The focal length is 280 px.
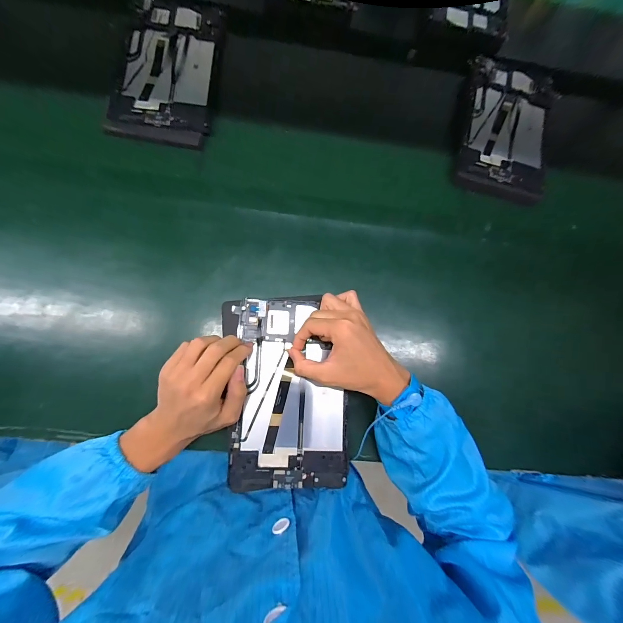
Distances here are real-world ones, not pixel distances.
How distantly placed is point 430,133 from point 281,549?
0.626m

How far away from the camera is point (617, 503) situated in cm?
38.8

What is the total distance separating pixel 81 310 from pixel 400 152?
56.1cm

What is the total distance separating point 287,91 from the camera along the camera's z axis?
48.4 cm

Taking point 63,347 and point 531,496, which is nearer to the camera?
point 63,347

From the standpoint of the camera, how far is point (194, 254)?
420mm

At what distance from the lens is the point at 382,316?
42.9cm

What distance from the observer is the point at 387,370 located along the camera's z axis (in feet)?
1.096

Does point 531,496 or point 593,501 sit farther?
point 531,496

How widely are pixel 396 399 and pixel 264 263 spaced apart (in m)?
0.268

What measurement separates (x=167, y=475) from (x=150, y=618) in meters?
0.294

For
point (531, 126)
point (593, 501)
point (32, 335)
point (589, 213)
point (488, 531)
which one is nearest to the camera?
point (488, 531)

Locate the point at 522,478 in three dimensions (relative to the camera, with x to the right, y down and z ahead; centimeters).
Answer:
(40.1, 31.8, 53.0)

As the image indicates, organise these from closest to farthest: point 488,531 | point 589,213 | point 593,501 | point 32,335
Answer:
point 488,531 → point 32,335 → point 593,501 → point 589,213

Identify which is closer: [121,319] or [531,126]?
[121,319]

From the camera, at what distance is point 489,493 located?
1.079 feet

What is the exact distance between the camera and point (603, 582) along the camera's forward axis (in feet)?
1.303

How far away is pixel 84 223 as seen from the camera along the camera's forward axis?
1.296ft

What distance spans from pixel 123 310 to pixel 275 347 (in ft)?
0.729

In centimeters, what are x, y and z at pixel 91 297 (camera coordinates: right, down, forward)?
(-30.9, -2.0, 38.9)

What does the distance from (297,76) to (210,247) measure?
34.6 cm

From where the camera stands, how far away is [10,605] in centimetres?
23.4

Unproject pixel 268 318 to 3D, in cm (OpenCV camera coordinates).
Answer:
(-6.0, 1.1, 38.4)
